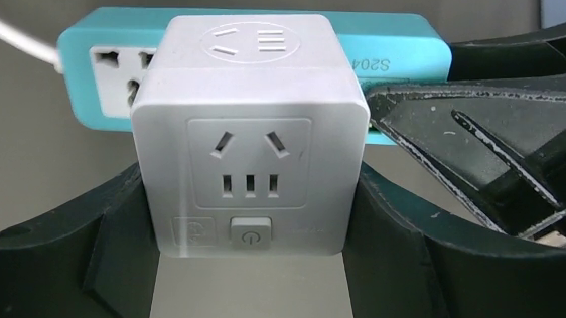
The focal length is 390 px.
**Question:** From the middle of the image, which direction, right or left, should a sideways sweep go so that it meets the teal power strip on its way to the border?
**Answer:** Right

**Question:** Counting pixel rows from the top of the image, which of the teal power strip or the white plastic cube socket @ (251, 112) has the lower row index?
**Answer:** The teal power strip

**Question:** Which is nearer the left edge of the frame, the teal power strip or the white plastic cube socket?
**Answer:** The white plastic cube socket

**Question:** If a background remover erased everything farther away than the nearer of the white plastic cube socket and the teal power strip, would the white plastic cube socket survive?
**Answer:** Yes

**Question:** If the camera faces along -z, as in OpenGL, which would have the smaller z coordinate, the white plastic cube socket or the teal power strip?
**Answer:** The teal power strip

